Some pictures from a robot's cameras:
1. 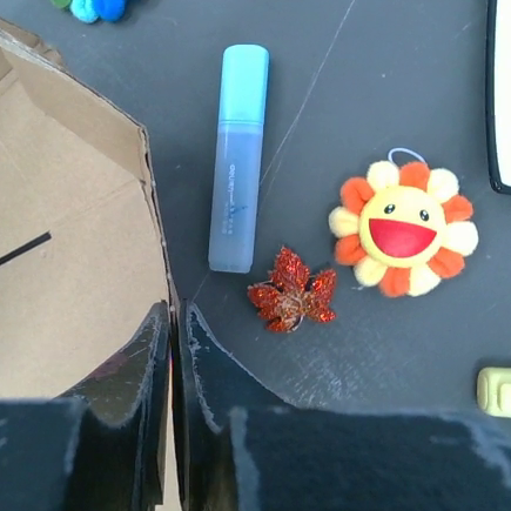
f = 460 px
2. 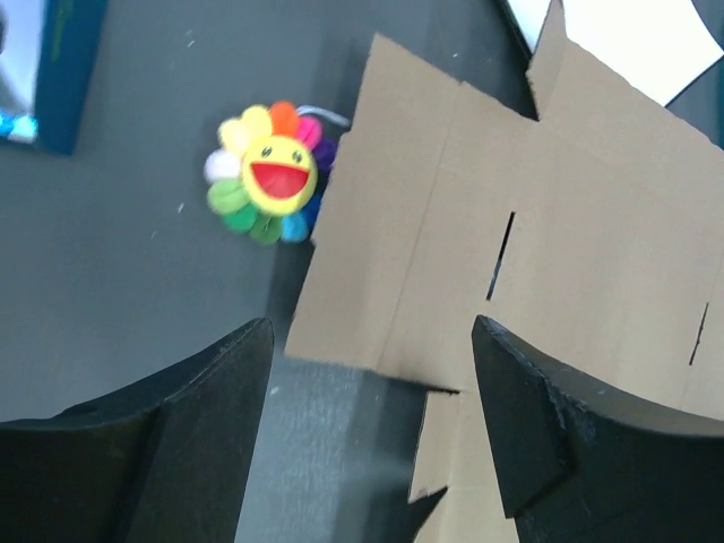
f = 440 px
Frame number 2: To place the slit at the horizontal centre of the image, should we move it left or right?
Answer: left
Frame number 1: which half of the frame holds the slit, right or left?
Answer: left
